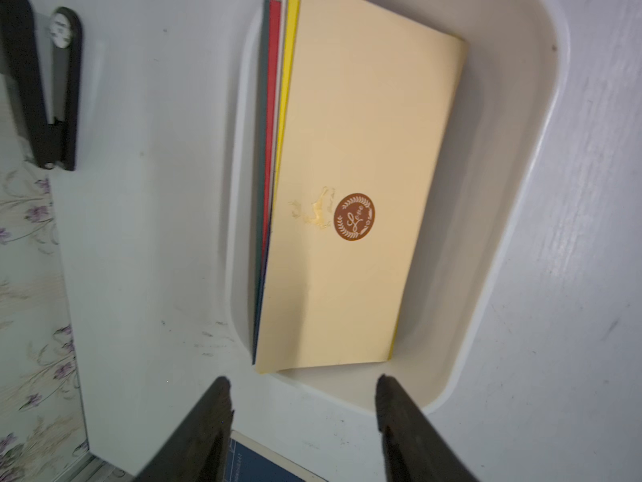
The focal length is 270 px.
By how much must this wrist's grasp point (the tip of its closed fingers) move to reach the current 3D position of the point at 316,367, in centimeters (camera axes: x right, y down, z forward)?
(0.0, 3.6, 10.0)

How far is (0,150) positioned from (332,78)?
418 mm

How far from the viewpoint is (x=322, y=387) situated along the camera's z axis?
0.193 m

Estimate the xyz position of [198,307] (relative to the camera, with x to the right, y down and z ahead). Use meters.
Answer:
(-0.139, 0.070, 0.299)

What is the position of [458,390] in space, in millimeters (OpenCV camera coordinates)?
(116, 118, 235)

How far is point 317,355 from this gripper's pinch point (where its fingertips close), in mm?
98

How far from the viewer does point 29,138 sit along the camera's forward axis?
0.864ft

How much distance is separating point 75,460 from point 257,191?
1.896ft

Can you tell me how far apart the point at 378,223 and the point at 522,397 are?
0.183 metres

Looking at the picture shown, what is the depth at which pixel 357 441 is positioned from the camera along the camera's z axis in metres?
0.277

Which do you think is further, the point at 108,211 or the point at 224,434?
the point at 108,211

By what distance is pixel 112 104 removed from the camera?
27.1 centimetres

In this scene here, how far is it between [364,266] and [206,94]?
0.661ft

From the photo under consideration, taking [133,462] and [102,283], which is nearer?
[102,283]

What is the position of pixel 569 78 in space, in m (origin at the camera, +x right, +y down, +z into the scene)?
(0.152, -0.093, 0.171)

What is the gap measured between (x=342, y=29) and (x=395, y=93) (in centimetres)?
4.3

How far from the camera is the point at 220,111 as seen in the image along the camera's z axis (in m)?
0.239

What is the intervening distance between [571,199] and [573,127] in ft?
0.138

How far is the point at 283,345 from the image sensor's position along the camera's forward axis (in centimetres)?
18.4

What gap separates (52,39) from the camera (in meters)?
0.262

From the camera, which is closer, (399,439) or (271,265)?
(399,439)

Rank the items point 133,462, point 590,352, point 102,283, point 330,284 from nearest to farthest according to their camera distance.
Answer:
point 330,284 → point 590,352 → point 102,283 → point 133,462

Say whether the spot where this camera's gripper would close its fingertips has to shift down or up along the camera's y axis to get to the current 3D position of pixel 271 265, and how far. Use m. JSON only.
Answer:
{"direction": "up", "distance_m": 0.035}

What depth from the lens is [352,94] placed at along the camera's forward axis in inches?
5.91

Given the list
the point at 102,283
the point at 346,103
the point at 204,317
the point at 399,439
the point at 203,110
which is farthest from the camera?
the point at 102,283

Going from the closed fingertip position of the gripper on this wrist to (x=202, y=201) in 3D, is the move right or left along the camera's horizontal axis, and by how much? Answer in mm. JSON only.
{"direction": "left", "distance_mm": 115}

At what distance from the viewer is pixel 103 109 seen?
0.276 meters
